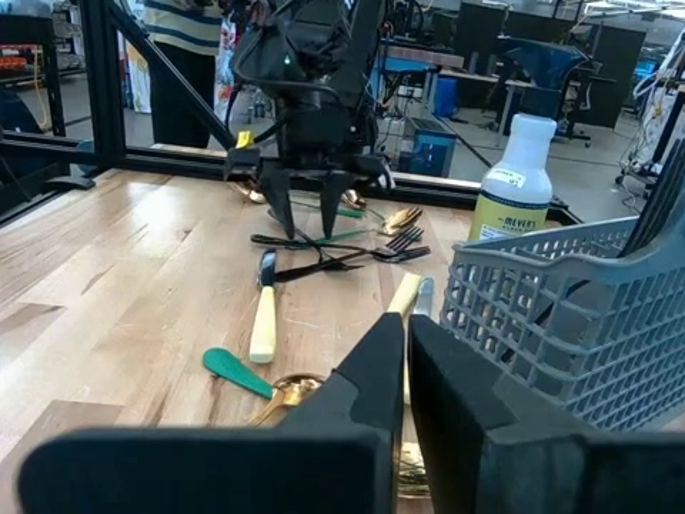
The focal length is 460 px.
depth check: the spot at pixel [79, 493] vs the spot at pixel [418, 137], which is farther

The spot at pixel [418, 137], by depth.

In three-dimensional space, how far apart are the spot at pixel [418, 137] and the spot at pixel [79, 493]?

Estimated: 2765 millimetres.

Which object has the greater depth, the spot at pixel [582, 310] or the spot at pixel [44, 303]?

Farther: the spot at pixel [44, 303]

